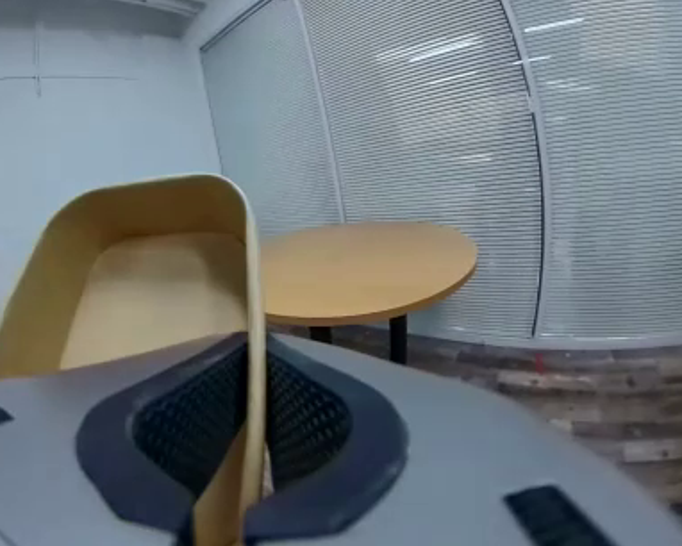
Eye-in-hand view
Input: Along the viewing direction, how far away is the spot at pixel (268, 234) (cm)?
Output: 210.3
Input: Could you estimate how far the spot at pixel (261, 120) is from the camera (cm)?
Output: 169.4
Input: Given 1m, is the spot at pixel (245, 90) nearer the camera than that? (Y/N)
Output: N.
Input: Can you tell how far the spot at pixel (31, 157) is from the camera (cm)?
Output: 90.4
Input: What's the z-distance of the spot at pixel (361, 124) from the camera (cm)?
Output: 141.4
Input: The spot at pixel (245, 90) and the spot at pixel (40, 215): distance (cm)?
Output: 178.9
